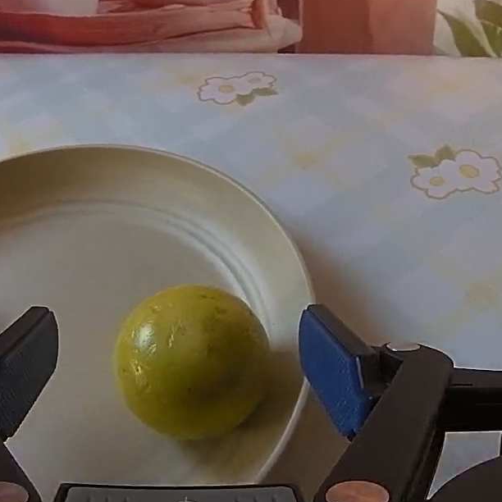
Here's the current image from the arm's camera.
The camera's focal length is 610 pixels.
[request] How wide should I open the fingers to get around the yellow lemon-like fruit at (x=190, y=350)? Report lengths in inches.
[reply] approx. 1.8 in
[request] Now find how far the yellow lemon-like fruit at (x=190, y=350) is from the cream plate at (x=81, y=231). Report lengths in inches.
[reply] approx. 4.3 in
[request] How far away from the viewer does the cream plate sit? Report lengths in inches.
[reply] approx. 10.2 in
